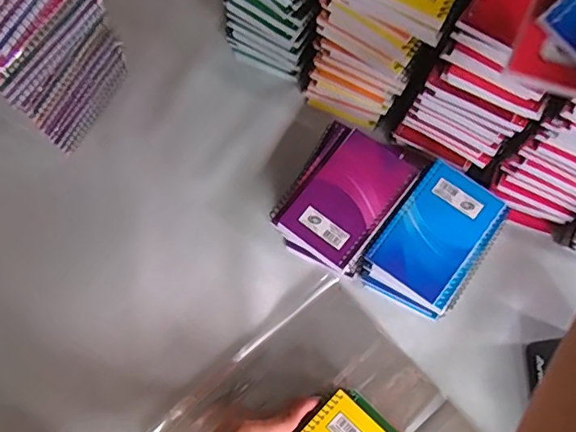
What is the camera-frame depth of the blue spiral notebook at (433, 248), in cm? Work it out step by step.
Edges: (470, 179), (394, 297)
Real span across the view: about 14.2 cm
Span in pixels = sqrt((470 - 394)^2 + (297 - 179)^2) = 140 px
Focal length: about 500 px
Distance = focal length * real span / span in pixels = 500 * 14.2 / 140 = 50.7 cm
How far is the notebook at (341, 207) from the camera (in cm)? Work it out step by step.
Edges: (380, 142), (306, 253)
Real span across the view: about 13.4 cm
Span in pixels = sqrt((380 - 306)^2 + (253 - 142)^2) = 133 px
Distance = focal length * real span / span in pixels = 500 * 13.4 / 133 = 50.4 cm
